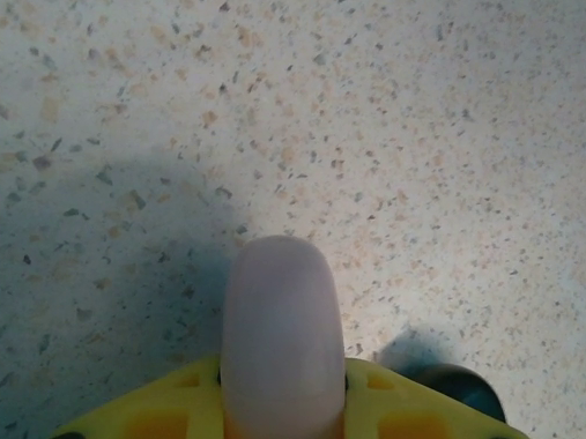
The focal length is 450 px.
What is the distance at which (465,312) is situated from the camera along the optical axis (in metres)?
0.167

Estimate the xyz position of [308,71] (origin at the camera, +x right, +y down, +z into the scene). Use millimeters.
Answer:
(4, -44, 133)

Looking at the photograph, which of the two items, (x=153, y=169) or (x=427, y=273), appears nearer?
(x=153, y=169)

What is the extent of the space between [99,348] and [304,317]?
5.2 centimetres

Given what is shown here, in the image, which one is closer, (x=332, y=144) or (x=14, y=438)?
(x=14, y=438)

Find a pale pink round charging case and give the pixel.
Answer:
(284, 349)

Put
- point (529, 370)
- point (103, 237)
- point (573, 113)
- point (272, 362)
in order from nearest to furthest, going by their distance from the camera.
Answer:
1. point (272, 362)
2. point (103, 237)
3. point (529, 370)
4. point (573, 113)

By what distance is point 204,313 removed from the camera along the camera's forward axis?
0.358 feet

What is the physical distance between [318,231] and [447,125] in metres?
0.074

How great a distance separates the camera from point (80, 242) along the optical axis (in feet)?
0.309

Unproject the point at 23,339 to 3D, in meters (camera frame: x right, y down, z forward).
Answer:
(-0.054, 0.024, 0.087)

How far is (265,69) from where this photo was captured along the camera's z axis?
4.90 inches

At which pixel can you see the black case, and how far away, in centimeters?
(464, 388), 13.5 centimeters

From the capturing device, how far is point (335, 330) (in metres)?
0.073

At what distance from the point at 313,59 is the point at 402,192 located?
0.172ft

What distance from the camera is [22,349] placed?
3.42 inches

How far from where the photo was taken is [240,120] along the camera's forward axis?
11.9 cm

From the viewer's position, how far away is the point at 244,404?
0.218ft
